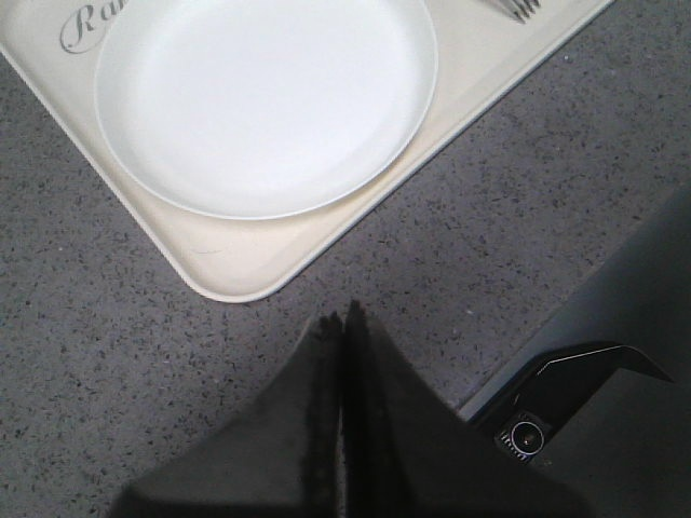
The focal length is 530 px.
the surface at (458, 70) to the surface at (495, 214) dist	0.09 m
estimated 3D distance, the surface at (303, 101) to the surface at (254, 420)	0.24 m
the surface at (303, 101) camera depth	0.30 m
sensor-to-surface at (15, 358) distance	0.26 m
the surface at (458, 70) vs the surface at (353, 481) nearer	The surface at (353, 481)
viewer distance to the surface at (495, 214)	0.27 m
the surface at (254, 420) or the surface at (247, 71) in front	The surface at (254, 420)
